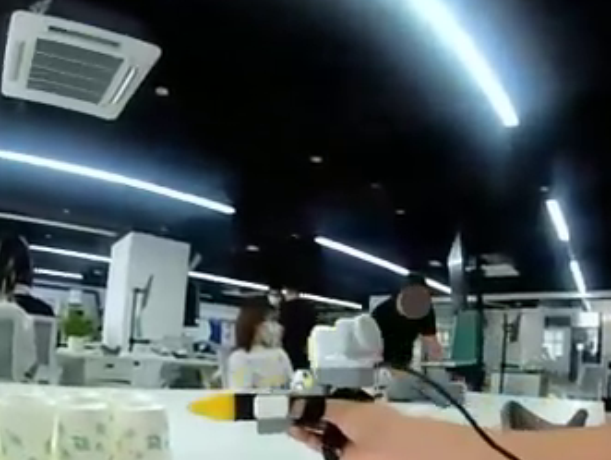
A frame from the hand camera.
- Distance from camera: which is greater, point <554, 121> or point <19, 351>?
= point <554, 121>
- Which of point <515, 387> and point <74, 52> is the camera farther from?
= point <515, 387>
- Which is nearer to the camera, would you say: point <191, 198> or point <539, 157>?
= point <539, 157>
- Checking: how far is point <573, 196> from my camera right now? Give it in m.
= 3.52
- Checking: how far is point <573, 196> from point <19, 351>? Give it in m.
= 4.70
